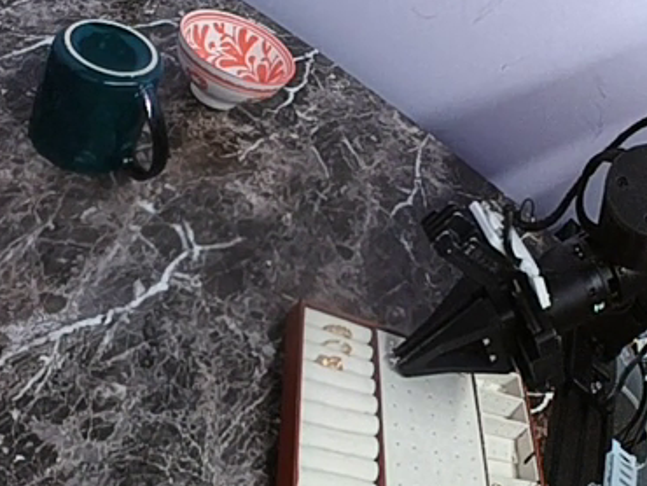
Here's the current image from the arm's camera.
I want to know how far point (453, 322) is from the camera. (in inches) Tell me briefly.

Point (453, 322) appears at a camera distance of 15.4 inches.

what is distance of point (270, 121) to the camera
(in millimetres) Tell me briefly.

Point (270, 121) appears at a camera distance of 574 millimetres.

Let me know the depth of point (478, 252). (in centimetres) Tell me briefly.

The range from the camera to point (478, 252) is 33.2 centimetres.

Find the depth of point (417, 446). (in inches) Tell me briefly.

Along the camera's viewing axis, point (417, 446) is 14.9 inches out.

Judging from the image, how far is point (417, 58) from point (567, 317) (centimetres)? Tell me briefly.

Measured in 3D, the distance from point (417, 58) to point (567, 317) is 49.0 centimetres.

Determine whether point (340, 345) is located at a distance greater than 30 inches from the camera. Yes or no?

No.

